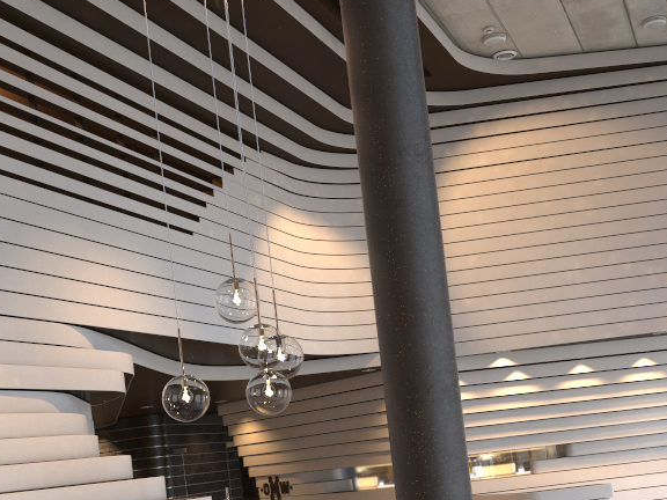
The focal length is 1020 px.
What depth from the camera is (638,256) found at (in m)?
12.6

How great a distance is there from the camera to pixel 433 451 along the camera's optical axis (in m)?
4.75

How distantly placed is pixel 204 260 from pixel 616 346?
5.71 m

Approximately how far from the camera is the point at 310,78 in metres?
11.7

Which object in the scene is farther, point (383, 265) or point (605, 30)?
point (605, 30)

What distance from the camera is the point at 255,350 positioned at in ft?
11.9

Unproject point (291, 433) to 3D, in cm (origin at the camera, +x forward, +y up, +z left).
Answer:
(1557, -281, 66)

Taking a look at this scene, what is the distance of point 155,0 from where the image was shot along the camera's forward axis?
359 inches

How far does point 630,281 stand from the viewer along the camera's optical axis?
12540 mm

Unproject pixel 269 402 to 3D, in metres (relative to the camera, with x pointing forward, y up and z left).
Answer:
(3.73, -0.56, 0.24)

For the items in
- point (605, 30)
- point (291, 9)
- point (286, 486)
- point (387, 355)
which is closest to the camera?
point (387, 355)

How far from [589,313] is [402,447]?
8.25 m

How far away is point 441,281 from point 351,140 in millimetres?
8226

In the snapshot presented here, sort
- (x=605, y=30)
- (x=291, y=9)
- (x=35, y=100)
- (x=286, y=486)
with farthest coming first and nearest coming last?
(x=286, y=486)
(x=605, y=30)
(x=291, y=9)
(x=35, y=100)

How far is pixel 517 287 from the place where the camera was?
41.9 feet

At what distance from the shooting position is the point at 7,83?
26.7ft

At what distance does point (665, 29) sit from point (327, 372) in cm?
573

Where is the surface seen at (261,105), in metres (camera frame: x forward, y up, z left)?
(11.27, 1.50, 0.76)

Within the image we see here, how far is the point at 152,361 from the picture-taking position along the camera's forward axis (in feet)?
34.0

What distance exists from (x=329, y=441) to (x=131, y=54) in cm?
721

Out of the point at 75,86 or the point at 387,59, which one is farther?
the point at 75,86

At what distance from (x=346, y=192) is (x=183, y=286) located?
3896 mm
